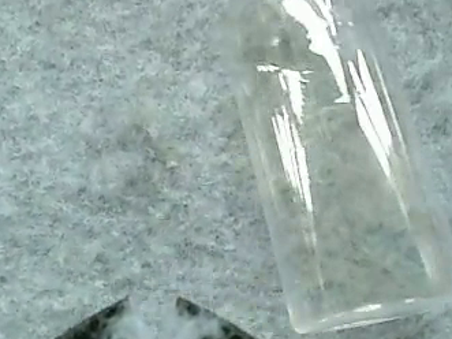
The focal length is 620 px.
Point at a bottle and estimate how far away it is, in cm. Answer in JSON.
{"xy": [355, 220], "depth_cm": 17.7}
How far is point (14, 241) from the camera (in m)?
0.18
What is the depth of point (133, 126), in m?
0.19
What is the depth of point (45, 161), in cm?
18.9
